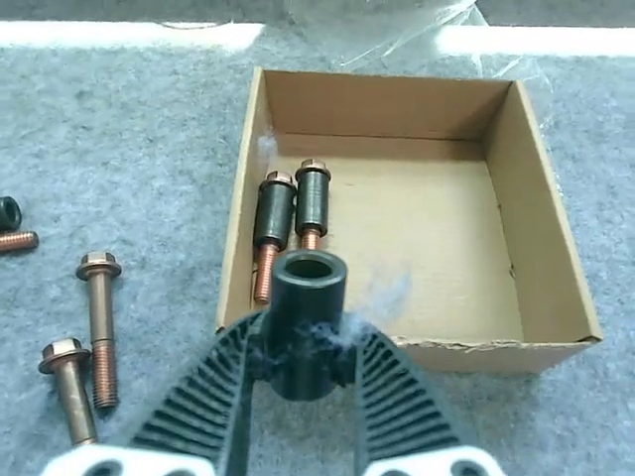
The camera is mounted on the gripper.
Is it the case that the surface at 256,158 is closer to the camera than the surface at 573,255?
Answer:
Nope
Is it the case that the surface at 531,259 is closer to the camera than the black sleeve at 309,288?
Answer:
Nope
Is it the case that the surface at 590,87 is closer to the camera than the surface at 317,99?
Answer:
Nope
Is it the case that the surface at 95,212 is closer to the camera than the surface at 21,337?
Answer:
Nope
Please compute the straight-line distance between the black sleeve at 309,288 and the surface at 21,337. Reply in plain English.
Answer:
roughly 18.2 cm
